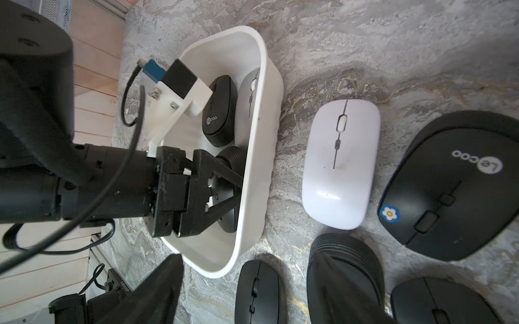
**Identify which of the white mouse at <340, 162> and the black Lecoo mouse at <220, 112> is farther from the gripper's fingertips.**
The black Lecoo mouse

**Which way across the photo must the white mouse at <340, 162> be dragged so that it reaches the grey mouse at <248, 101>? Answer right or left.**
Left

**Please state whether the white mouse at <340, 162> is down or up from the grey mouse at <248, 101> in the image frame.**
Down

